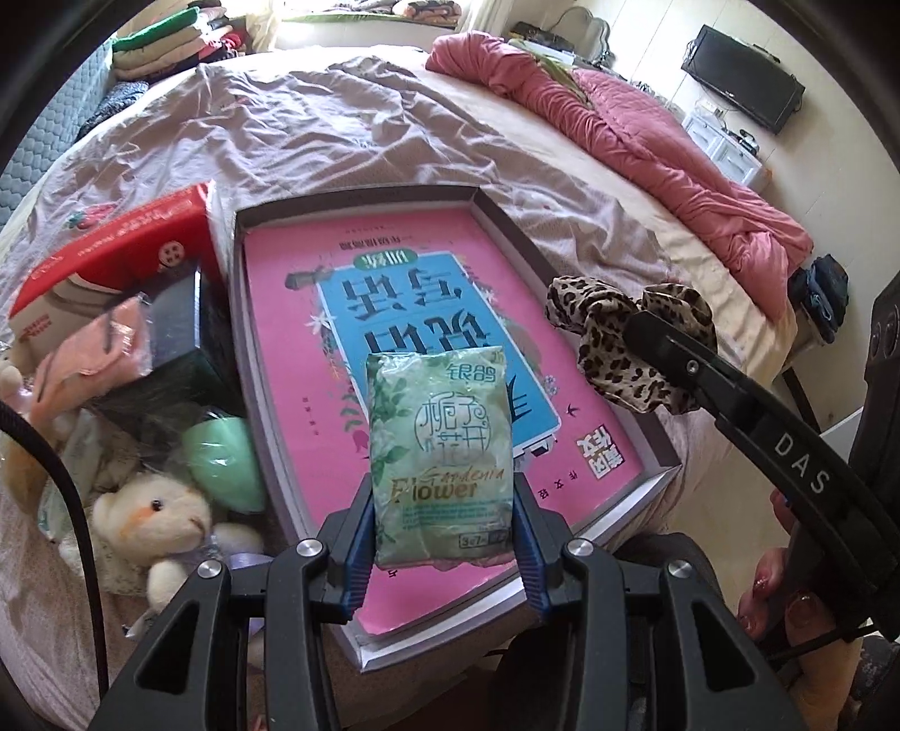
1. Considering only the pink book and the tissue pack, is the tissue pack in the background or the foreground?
the foreground
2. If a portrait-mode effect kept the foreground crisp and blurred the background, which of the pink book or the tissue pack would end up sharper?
the tissue pack
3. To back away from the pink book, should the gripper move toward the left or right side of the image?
right
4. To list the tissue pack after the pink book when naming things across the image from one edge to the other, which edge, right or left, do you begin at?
left
